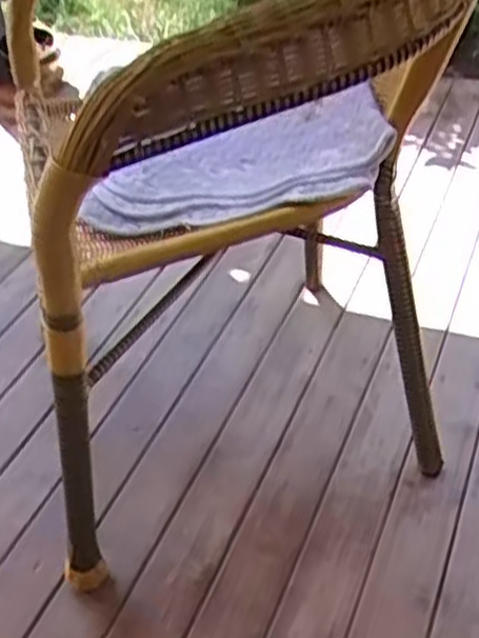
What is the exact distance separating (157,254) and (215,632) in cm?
42.2

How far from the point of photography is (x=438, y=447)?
1064 mm

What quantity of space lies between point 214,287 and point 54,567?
1.783ft

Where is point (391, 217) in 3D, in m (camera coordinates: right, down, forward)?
(0.170, -0.114, 0.941)

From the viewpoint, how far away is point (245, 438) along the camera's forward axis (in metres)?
1.146

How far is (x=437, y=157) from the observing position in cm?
178.4

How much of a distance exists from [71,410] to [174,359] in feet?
1.529

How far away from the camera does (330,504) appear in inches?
40.29

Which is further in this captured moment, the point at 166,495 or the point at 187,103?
the point at 166,495

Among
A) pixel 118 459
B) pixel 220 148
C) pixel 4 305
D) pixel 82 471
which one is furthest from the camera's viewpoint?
pixel 4 305

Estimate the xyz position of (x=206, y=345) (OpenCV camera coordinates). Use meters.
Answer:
(-0.051, 0.042, 1.323)

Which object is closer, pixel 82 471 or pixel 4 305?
pixel 82 471

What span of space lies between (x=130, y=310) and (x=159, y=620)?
519 mm

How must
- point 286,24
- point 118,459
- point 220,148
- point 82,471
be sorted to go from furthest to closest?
point 118,459 → point 220,148 → point 82,471 → point 286,24

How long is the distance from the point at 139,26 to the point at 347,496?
6.807ft

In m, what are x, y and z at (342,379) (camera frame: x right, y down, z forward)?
(0.152, 0.089, 1.240)

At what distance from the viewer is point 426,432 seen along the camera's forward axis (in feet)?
3.459

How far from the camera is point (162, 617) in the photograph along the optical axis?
93.5 centimetres

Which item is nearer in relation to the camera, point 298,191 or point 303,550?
point 298,191

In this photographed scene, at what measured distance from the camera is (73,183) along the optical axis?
67.1 centimetres

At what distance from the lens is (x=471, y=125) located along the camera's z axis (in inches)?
74.68

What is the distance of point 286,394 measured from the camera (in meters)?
1.211

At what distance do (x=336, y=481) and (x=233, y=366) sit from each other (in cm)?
25.4
